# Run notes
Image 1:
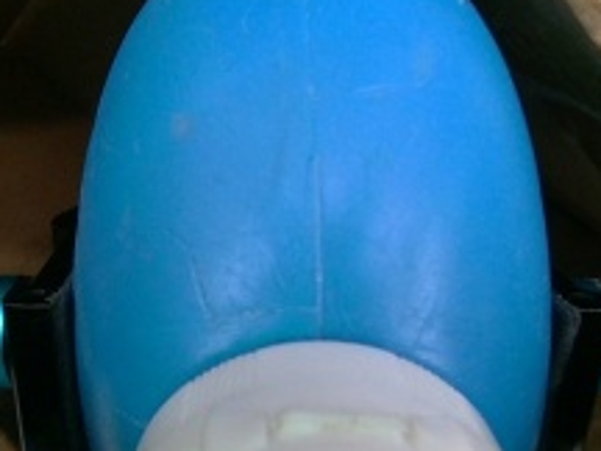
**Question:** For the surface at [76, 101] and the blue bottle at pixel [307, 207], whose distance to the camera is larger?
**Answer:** the surface at [76, 101]

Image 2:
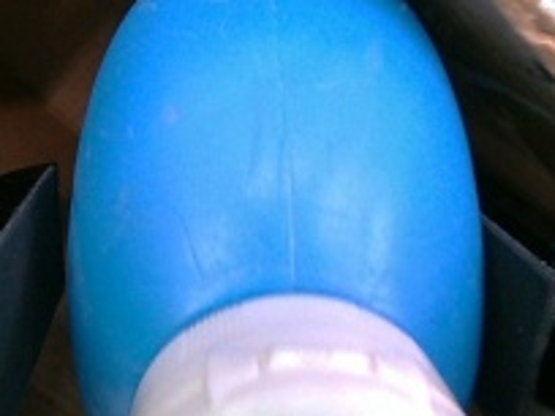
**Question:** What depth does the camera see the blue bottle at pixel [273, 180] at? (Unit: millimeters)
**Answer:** 70 mm

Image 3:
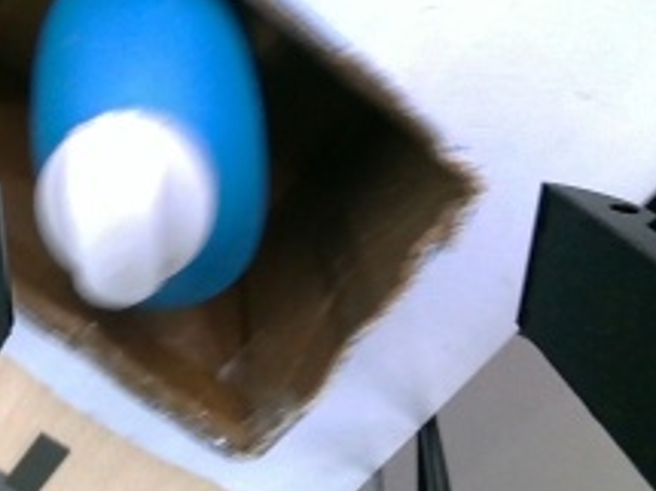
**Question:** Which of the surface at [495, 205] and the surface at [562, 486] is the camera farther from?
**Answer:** the surface at [562, 486]

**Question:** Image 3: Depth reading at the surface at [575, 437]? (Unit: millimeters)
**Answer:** 1347 mm

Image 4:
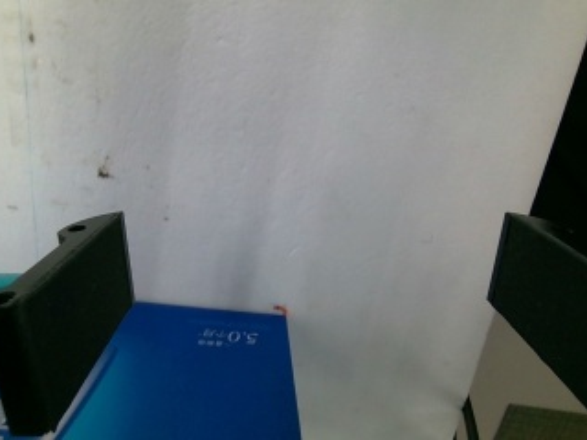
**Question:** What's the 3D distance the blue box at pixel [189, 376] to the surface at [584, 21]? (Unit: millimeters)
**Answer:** 282 mm

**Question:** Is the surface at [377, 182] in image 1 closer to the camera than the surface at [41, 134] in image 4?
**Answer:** yes

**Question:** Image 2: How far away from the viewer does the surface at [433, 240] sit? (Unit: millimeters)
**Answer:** 77 mm

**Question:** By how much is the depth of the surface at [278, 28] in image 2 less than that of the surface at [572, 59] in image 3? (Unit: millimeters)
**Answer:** 246 mm

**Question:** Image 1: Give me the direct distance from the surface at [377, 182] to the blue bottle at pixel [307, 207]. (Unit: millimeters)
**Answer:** 9 mm

